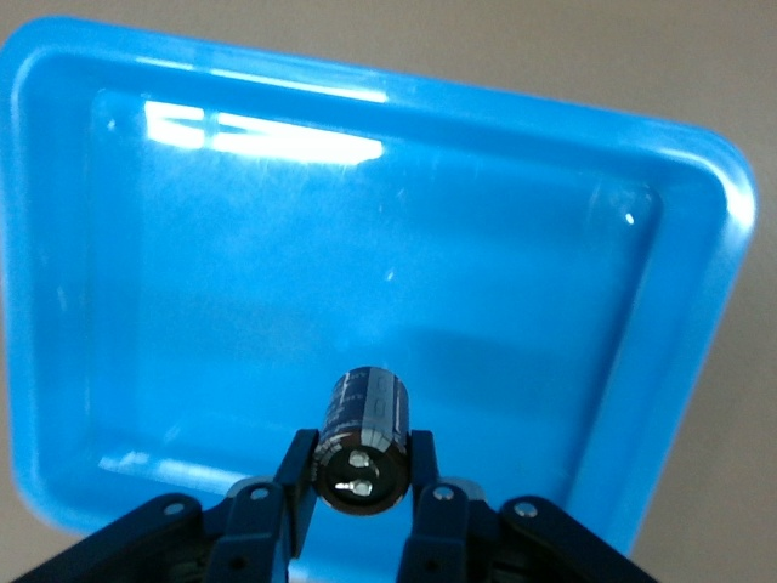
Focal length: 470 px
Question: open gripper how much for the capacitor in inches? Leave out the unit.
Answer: 1.0

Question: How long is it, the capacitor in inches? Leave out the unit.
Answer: 1.9

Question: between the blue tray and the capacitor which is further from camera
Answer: blue tray

